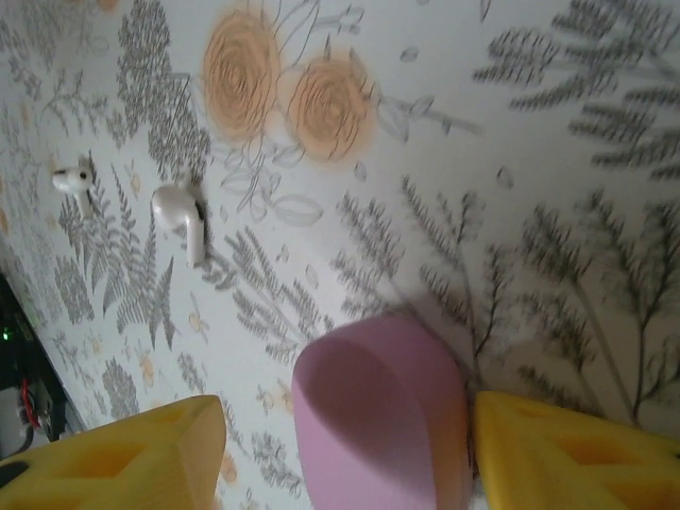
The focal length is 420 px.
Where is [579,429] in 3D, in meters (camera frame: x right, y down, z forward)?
(0.041, 0.030, 0.071)

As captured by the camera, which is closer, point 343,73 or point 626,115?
point 626,115

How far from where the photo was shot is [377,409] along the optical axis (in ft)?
0.280

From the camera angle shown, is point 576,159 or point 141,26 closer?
point 576,159

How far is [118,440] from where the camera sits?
0.071m

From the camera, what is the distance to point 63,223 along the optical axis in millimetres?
281

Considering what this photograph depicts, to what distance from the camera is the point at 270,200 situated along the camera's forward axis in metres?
0.135

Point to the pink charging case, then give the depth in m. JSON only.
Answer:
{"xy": [383, 415], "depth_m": 0.085}

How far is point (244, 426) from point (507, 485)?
0.121 m

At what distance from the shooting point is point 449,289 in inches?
3.86

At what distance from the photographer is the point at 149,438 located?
0.071m

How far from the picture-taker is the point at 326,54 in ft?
0.360

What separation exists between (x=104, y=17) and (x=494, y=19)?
0.187 m

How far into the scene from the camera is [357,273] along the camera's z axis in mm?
116

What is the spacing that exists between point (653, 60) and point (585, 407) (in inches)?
2.53

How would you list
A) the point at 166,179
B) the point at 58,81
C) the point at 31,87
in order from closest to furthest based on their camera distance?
the point at 166,179 < the point at 58,81 < the point at 31,87

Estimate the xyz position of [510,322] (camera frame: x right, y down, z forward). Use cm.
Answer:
(3.6, 1.5, 9.0)

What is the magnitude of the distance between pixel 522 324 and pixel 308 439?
0.057m
